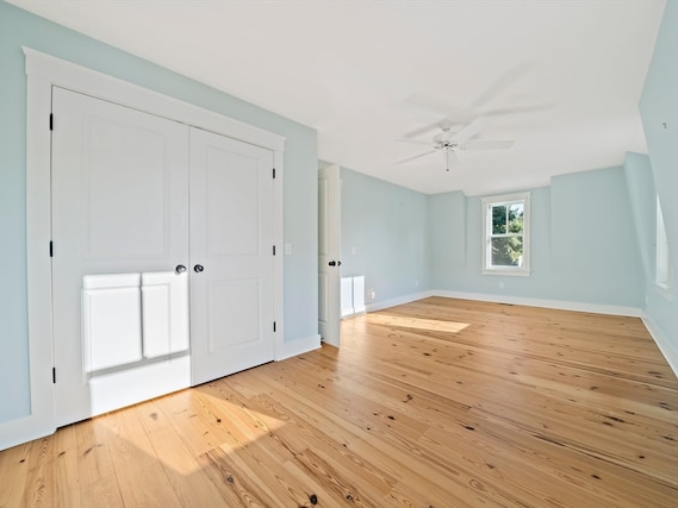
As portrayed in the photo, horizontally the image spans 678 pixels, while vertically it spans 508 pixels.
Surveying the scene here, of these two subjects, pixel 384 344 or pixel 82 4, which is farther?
pixel 384 344

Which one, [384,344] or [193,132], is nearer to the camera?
[193,132]

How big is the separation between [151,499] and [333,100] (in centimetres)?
293

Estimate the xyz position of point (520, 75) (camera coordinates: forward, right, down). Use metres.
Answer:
(2.28, 1.41, -1.40)

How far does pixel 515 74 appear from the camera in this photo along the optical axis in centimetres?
226

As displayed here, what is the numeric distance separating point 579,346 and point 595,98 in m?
2.60

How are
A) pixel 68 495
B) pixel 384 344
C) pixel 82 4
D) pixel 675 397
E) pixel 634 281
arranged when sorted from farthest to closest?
pixel 634 281 > pixel 384 344 > pixel 675 397 > pixel 82 4 > pixel 68 495

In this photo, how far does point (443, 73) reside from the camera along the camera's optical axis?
7.38ft

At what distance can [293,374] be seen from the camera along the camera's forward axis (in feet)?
8.40

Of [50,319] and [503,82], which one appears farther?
[503,82]

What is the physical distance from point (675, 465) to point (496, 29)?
8.48ft

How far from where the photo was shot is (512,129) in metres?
3.24

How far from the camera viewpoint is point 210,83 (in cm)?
237

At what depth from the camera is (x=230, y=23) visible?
5.78ft

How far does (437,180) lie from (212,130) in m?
4.35

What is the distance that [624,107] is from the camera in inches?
109

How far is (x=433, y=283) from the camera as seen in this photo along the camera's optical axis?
23.3 feet

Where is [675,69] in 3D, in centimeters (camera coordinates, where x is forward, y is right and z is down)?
(164, 187, -103)

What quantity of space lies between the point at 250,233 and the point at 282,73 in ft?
4.41

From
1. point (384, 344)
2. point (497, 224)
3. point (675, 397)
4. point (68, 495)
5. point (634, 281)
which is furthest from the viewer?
point (497, 224)

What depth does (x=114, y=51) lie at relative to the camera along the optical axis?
1.96 meters

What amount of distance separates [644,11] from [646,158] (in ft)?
10.4

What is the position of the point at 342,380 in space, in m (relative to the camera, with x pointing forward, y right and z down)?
(2.45, 0.03, 1.07)
